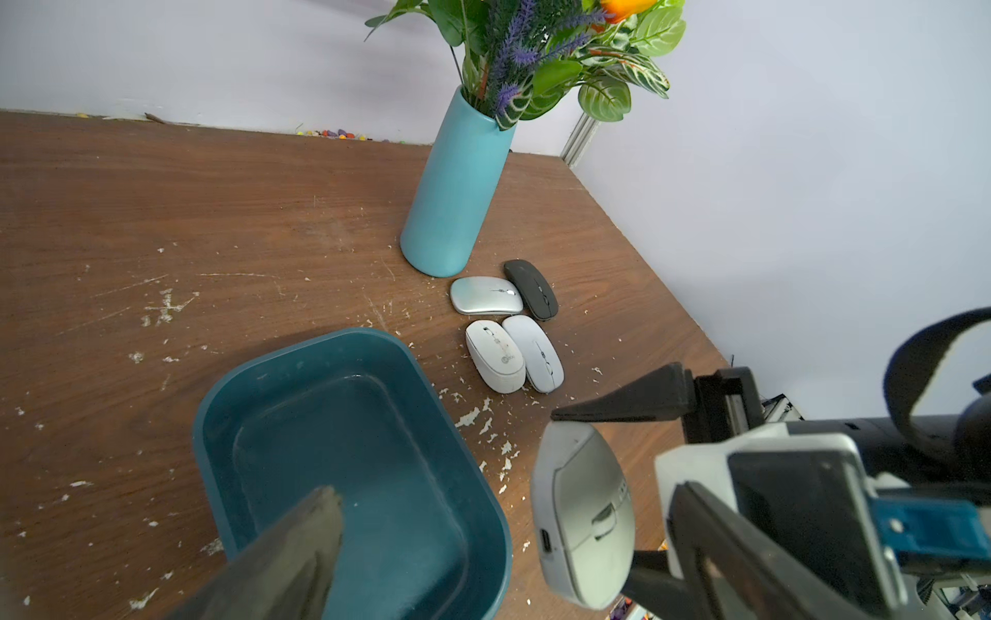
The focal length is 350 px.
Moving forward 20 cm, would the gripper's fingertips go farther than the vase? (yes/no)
no
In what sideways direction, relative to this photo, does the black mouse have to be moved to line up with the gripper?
left
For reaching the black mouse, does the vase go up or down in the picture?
down
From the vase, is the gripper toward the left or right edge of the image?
right
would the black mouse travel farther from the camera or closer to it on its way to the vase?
closer
